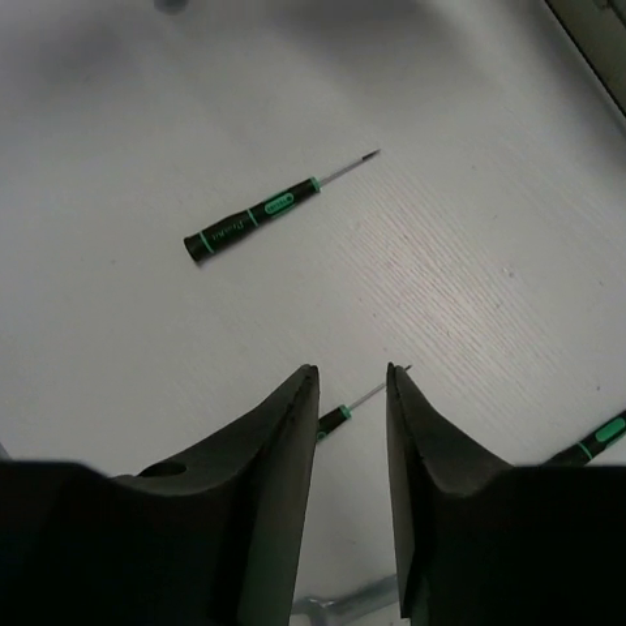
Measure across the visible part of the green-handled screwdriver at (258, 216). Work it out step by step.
Physical span ≈ 12.6 cm
Edges: (188, 252), (354, 169)
Apparent span = sqrt((354 - 188)^2 + (252 - 169)^2) = 186 px
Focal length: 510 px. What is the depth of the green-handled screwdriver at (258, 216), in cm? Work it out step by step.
Distance = focal length * physical span / apparent span = 510 * 12.6 / 186 = 34.5 cm
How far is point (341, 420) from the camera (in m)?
0.326
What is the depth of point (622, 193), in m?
0.344
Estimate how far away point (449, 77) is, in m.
0.363
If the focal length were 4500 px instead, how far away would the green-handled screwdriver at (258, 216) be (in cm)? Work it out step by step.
Distance = focal length * physical span / apparent span = 4500 * 12.6 / 186 = 304.8 cm
